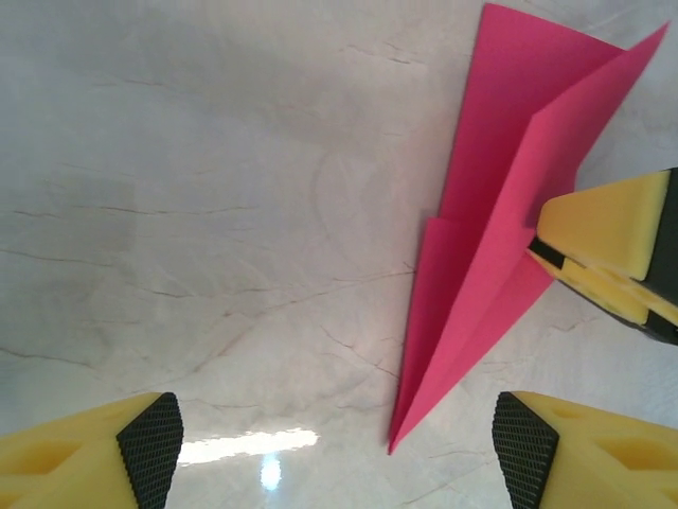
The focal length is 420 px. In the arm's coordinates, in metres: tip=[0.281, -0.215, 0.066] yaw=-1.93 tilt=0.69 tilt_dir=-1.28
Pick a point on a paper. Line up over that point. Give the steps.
Paper: pixel (547, 84)
Where the gripper would land: (251, 358)
Error right in the picture ≈ 0.148 m
Error up in the picture ≈ 0.110 m
Picture right, in the arm's axes = (cos(yaw), sin(yaw)) = (cos(-1.93), sin(-1.93)) = (-0.352, -0.936)
Picture up, in the arm's axes = (-sin(yaw), cos(yaw)) = (0.936, -0.352)
Move = error right × picture right + error up × picture up = 0.148 × (-0.352, -0.936) + 0.110 × (0.936, -0.352) = (0.051, -0.177) m
Target = tip + move = (0.281, -0.215) + (0.051, -0.177) = (0.332, -0.392) m
Distance to move = √(0.051² + (-0.177)²) = 0.184 m
Lined up before moving (within 0.02 m)? 0.184 ≥ 0.02, so no
